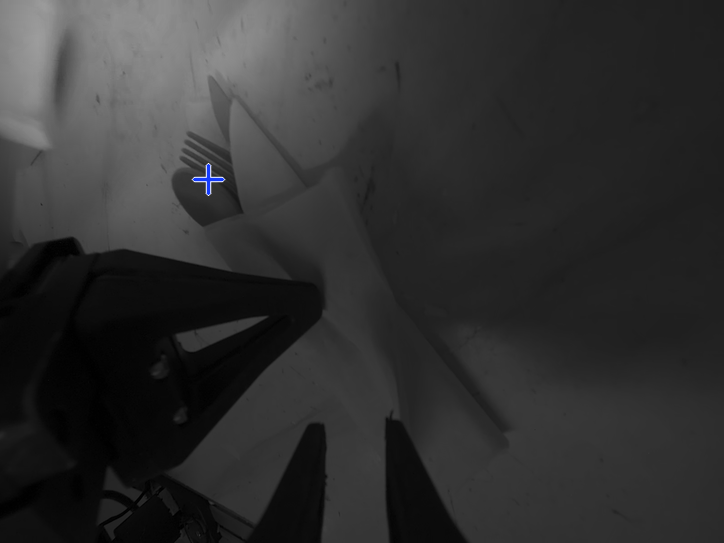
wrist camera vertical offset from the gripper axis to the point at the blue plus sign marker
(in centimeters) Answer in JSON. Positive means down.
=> {"down_cm": -5.4}
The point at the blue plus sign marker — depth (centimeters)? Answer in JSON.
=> {"result_cm": 15.1}
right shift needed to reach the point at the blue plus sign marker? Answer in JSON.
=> {"result": false}
